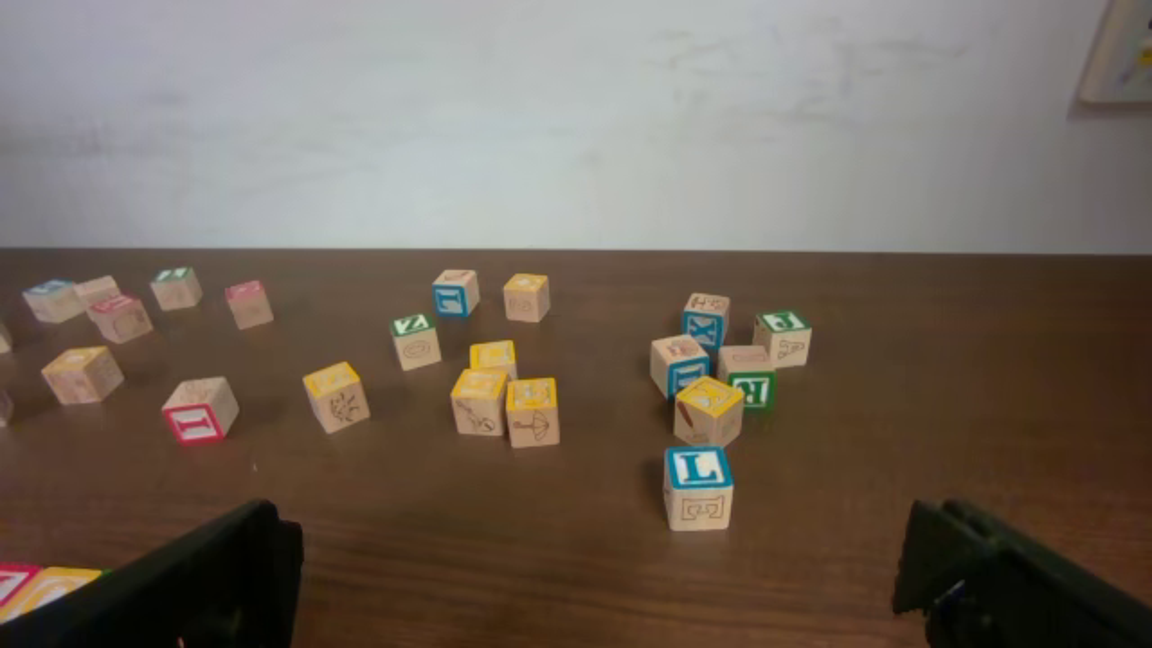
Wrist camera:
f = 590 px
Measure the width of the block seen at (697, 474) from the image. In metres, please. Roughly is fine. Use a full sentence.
Edge to edge, the block seen at (697, 474) spans 0.03 m.
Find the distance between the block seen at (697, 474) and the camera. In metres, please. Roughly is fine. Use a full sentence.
From the lens, the block seen at (697, 474) is about 0.30 m away.
